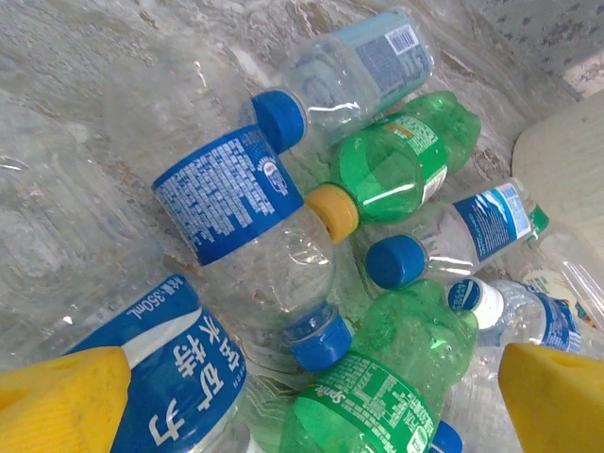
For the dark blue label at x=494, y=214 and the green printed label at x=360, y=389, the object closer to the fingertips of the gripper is the green printed label.
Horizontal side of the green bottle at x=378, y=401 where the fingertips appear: left
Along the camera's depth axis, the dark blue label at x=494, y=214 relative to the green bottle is farther.
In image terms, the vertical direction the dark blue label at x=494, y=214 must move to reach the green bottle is down.
